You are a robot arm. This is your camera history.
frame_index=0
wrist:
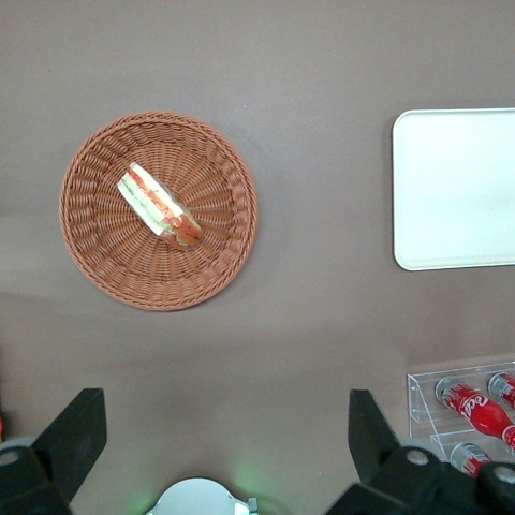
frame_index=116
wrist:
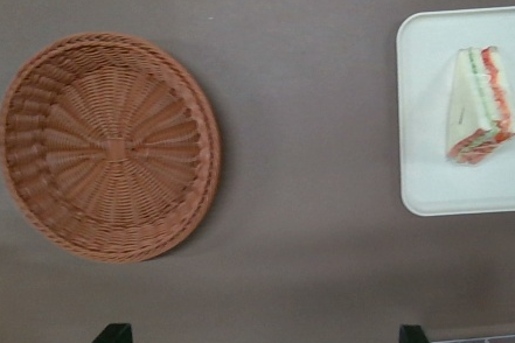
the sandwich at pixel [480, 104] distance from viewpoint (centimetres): 52
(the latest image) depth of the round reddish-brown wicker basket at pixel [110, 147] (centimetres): 61
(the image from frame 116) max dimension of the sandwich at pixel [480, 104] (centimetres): 14
